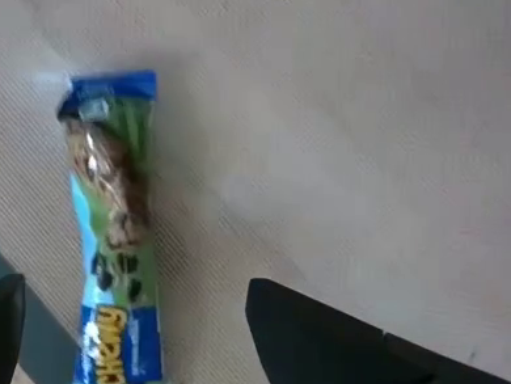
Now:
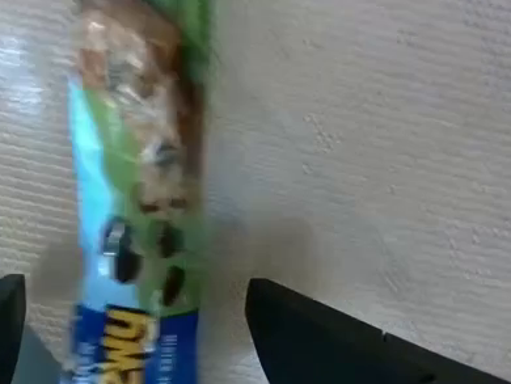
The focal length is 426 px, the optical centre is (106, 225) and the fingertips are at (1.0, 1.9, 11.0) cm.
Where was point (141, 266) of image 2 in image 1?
[114, 280]
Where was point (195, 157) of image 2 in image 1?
[144, 212]
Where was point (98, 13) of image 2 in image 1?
[80, 136]
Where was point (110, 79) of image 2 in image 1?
[90, 172]
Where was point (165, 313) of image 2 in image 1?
[132, 307]
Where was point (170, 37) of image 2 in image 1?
[120, 148]
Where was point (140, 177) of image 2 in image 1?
[109, 229]
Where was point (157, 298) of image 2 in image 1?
[126, 298]
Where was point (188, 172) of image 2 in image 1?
[136, 224]
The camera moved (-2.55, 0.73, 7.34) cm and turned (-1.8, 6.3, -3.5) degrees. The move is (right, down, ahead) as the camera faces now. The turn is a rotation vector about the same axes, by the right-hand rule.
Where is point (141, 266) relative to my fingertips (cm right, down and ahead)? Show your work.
In image 1: (114, 280)
Lens distortion: small
With the camera's turn undone = (114, 280) rotated by (1.8, -6.3, 3.5) degrees = (64, 266)
Shift in x = 64 − 141 = -77 px
Pixels from centre = 64 − 106 = -42 px
Depth = (focal length × move right − pixels from centre × move ahead) ÷ shift = (426 × (-2.55) − (-42) × 7.34) ÷ (-77) = (-1086.3 − (-308.28)) ÷ (-77) = -778.02 ÷ (-77) = 10.1 cm
Right of the camera = (x − centre x) × depth ÷ focal length = (141 − 106) × 10.1 ÷ 426 = 0.8 cm
Down from the camera = (y − centre y) × depth ÷ focal length = (266 − 225) × 10.1 ÷ 426 = 1.0 cm
Offset = (right, down, depth) − fingertips = (0.8, 1.0, 10.1) − (1.0, 1.9, 11.0) = (-0.2, -0.9, -0.9) cm
Between the fingers? maybe
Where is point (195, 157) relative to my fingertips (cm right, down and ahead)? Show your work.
In image 1: (144, 212)
Lens distortion: small
With the camera's turn undone = (144, 212) rotated by (1.8, -6.3, 3.5) degrees = (98, 200)
Shift in x = 98 − 195 = -97 px
Pixels from centre = 98 − 106 = -8 px
Depth = (focal length × move right − pixels from centre × move ahead) ÷ shift = (426 × (-2.55) − (-8) × 7.34) ÷ (-97) = (-1086.3 − (-58.72)) ÷ (-97) = -1027.58 ÷ (-97) = 10.6 cm
Right of the camera = (x − centre x) × depth ÷ focal length = (195 − 106) × 10.6 ÷ 426 = 2.2 cm
Down from the camera = (y − centre y) × depth ÷ focal length = (157 − 225) × 10.6 ÷ 426 = -1.7 cm
Offset = (right, down, depth) − fingertips = (2.2, -1.7, 10.6) − (1.0, 1.9, 11.0) = (1.2, -3.6, -0.4) cm
Between the fingers? no
